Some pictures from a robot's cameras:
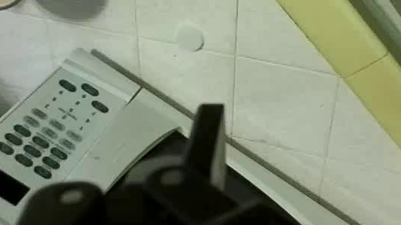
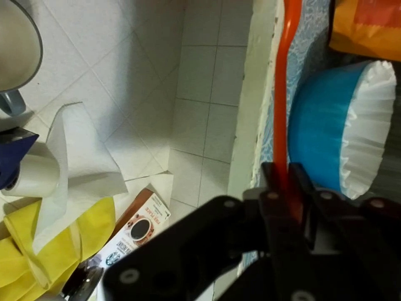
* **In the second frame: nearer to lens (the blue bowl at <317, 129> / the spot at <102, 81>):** blue bowl at <317, 129>
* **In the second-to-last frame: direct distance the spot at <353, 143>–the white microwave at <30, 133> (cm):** 32.3
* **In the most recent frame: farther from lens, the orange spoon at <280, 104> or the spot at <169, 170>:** spot at <169, 170>
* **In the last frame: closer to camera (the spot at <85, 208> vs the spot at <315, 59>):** spot at <315, 59>
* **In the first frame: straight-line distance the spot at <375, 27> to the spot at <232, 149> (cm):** 20.7
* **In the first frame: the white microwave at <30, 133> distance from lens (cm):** 51.2
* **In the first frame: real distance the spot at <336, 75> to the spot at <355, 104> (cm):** 4.0
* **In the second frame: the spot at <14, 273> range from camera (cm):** 43.6
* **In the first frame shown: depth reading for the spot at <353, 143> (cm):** 58.9
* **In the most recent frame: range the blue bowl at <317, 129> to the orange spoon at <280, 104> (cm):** 7.5
